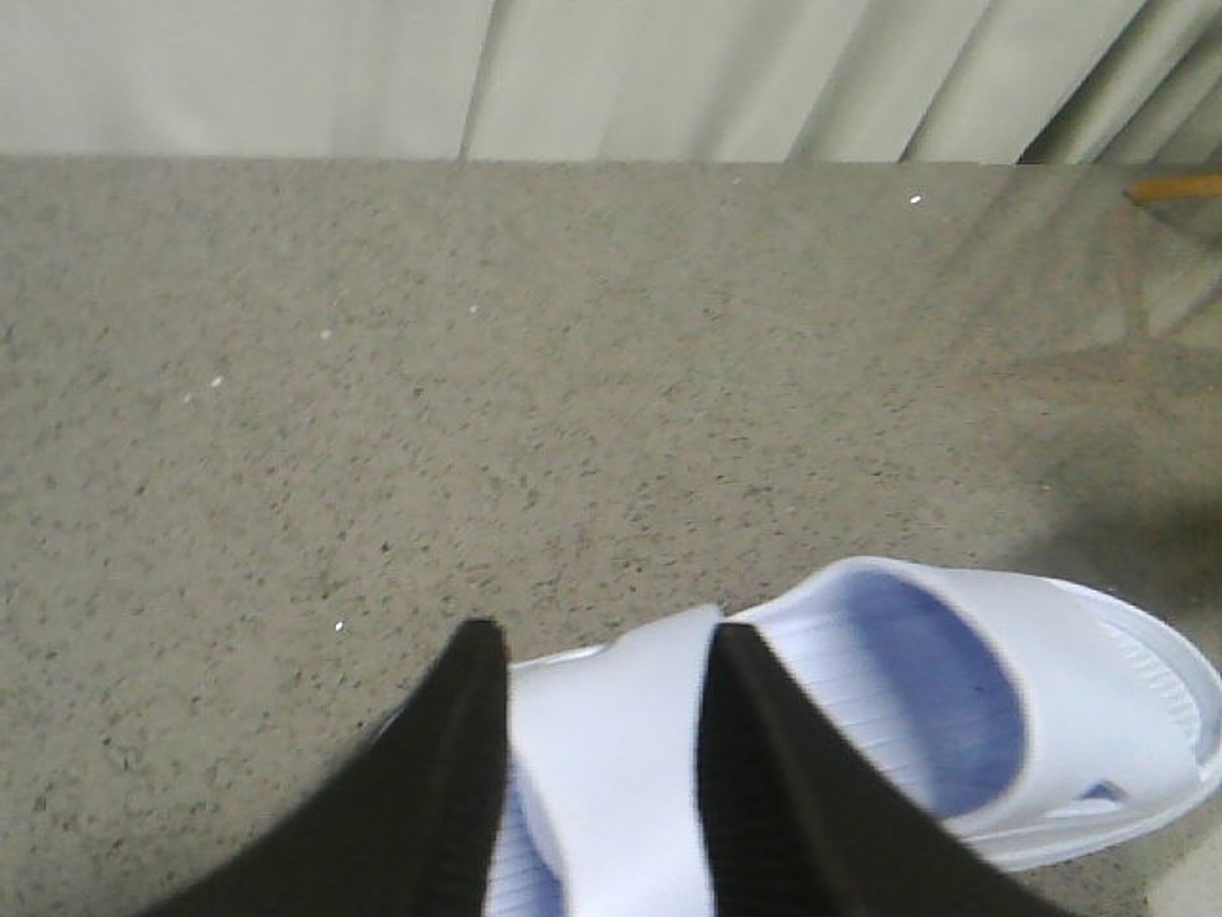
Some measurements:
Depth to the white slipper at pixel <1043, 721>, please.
Around 259 mm
